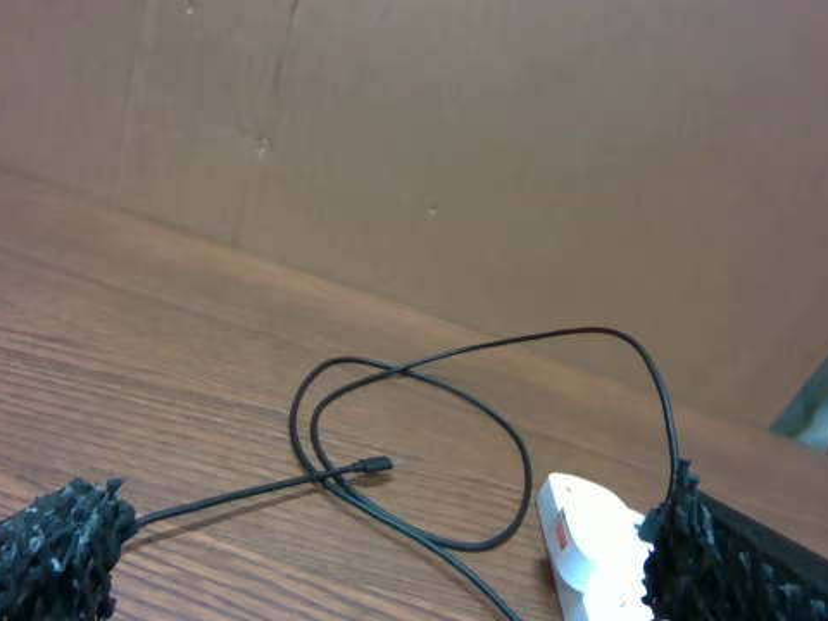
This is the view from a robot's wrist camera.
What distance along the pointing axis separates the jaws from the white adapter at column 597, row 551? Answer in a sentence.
Depth-wise, along the approach, the white adapter at column 597, row 551 lies in front of the fingers by 6.0 inches.
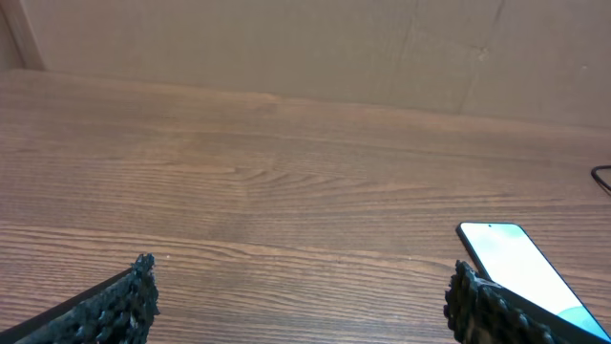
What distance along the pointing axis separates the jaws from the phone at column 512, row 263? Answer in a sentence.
Depth-wise, along the approach, the phone at column 512, row 263 lies in front of the fingers by 6.6 inches.
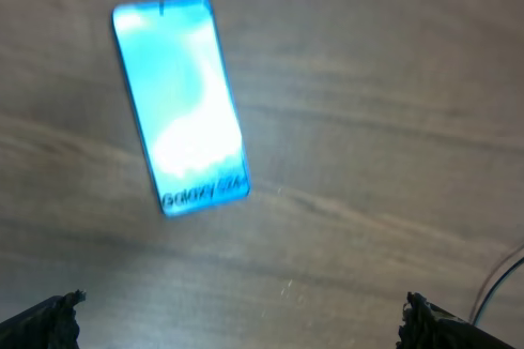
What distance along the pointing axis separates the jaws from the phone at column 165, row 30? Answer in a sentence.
Depth-wise, along the approach, the phone at column 165, row 30 lies in front of the fingers by 8.3 inches.
